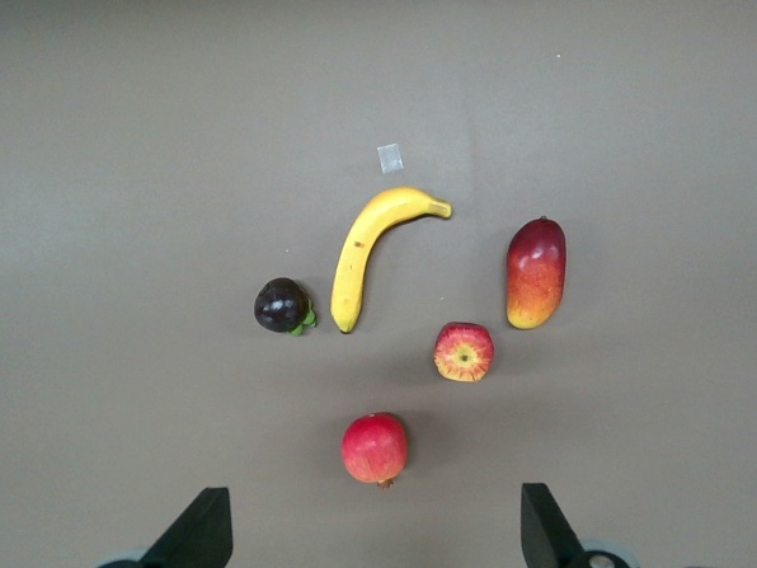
1. Distance, please: fingertips to the pomegranate.
Options: 265 mm | 120 mm | 179 mm | 393 mm
393 mm
